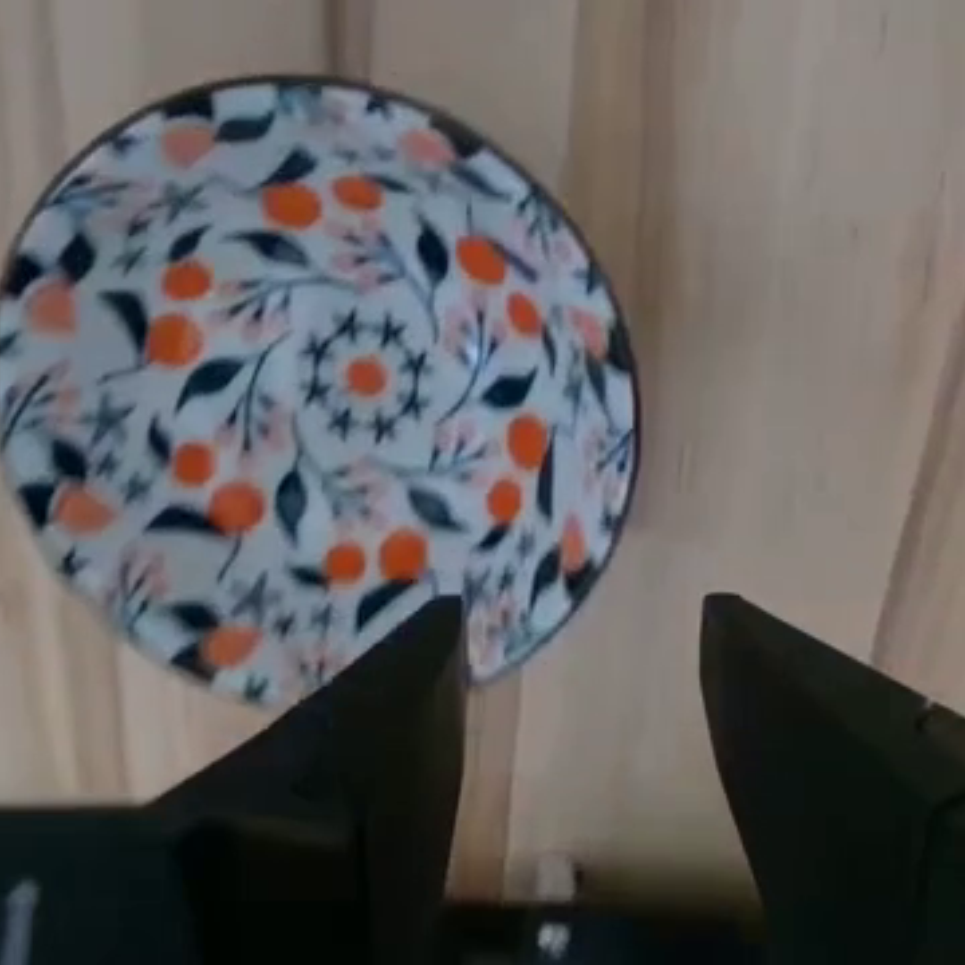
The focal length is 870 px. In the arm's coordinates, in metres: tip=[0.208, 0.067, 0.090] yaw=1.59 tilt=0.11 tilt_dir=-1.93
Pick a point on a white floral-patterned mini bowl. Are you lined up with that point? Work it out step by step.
White floral-patterned mini bowl: pixel (317, 414)
Spot straight below the gripper: (596, 502)
Gap right in the picture ≈ -0.067 m
Gap up in the picture ≈ 0.006 m
Picture right, in the arm's axes = (cos(yaw), sin(yaw)) = (cos(1.59), sin(1.59)) = (-0.019, 1.000)
Picture up, in the arm's axes = (-sin(yaw), cos(yaw)) = (-1.000, -0.019)
Move = gap right × picture right + gap up × picture up = -0.067 × (-0.019, 1.000) + 0.006 × (-1.000, -0.019) = (-0.005, -0.067) m
Goal = tip + move = (0.208, 0.067) + (-0.005, -0.067) = (0.203, 0.000) m
Length of the move = √((-0.005)² + (-0.067)²) = 0.067 m
Lined up (within 0.02 m)? 0.067 ≥ 0.02, so no
